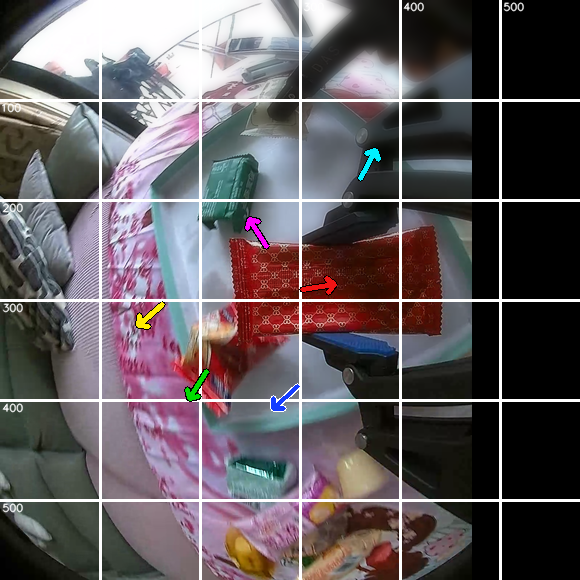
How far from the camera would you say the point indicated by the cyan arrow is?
6.4 cm.
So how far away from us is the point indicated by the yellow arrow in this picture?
26.6 cm.
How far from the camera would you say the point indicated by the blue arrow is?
16.8 cm.
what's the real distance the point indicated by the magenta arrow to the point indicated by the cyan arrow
14.4 cm.
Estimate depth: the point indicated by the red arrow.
10.5 cm.
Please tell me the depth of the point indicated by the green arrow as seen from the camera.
21.3 cm.
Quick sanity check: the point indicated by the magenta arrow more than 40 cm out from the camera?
No.
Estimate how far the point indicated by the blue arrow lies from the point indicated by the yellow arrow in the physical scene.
20.0 cm.
